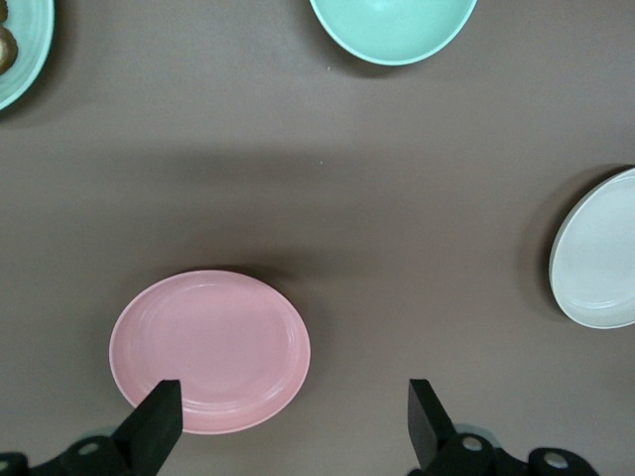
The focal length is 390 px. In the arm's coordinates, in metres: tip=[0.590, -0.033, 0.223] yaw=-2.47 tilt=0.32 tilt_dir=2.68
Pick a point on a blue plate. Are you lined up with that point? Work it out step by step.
Blue plate: at (30, 22)
Where the gripper would land: (276, 221)
Gap right in the image: about -0.175 m
Gap up in the image: about 0.170 m
Image right, in the arm's axes = (cos(yaw), sin(yaw)) = (cos(-2.47), sin(-2.47)) = (-0.783, -0.622)
Image up, in the arm's axes = (-sin(yaw), cos(yaw)) = (0.622, -0.783)
Move = gap right * image right + gap up * image up = -0.175 * (-0.783, -0.622) + 0.170 * (0.622, -0.783) = (0.243, -0.024) m
Goal = tip + move = (0.590, -0.033) + (0.243, -0.024) = (0.833, -0.057) m
Distance to move = sqrt(0.243^2 + (-0.024)^2) = 0.244 m
Lined up (within 0.02 m)? 0.244 >= 0.02, so no
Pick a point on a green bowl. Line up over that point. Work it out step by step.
Green bowl: at (384, 32)
Where the gripper would land: (276, 221)
Gap right in the image: about 0.097 m
Gap up in the image: about 0.164 m
Image right, in the arm's axes = (cos(yaw), sin(yaw)) = (cos(-2.47), sin(-2.47)) = (-0.783, -0.622)
Image up, in the arm's axes = (-sin(yaw), cos(yaw)) = (0.622, -0.783)
Move = gap right * image right + gap up * image up = 0.097 * (-0.783, -0.622) + 0.164 * (0.622, -0.783) = (0.026, -0.189) m
Goal = tip + move = (0.590, -0.033) + (0.026, -0.189) = (0.616, -0.222) m
Distance to move = sqrt(0.026^2 + (-0.189)^2) = 0.191 m
Lined up before moving (within 0.02 m)? 0.191 >= 0.02, so no
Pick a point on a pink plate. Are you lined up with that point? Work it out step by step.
Pink plate: at (219, 331)
Where the gripper would land: (276, 221)
Gap right in the image: about -0.066 m
Gap up in the image: about -0.116 m
Image right, in the arm's axes = (cos(yaw), sin(yaw)) = (cos(-2.47), sin(-2.47)) = (-0.783, -0.622)
Image up, in the arm's axes = (-sin(yaw), cos(yaw)) = (0.622, -0.783)
Move = gap right * image right + gap up * image up = -0.066 * (-0.783, -0.622) + (-0.116) * (0.622, -0.783) = (-0.020, 0.132) m
Goal = tip + move = (0.590, -0.033) + (-0.020, 0.132) = (0.570, 0.099) m
Distance to move = sqrt((-0.020)^2 + 0.132^2) = 0.134 m
Lined up (within 0.02 m)? 0.134 >= 0.02, so no
